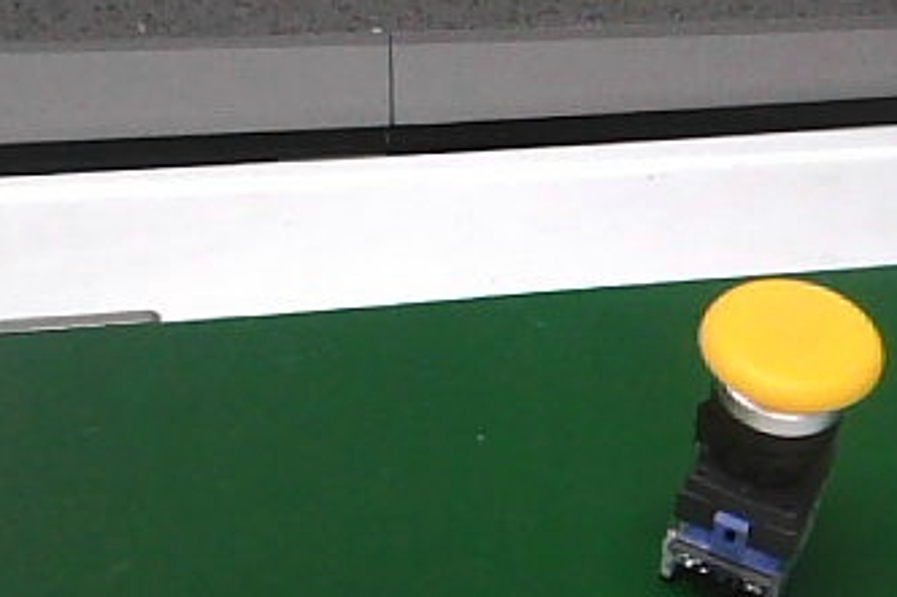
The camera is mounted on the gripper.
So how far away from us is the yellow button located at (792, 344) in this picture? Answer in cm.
26.6 centimeters
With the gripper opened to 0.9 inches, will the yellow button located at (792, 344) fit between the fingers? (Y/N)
N
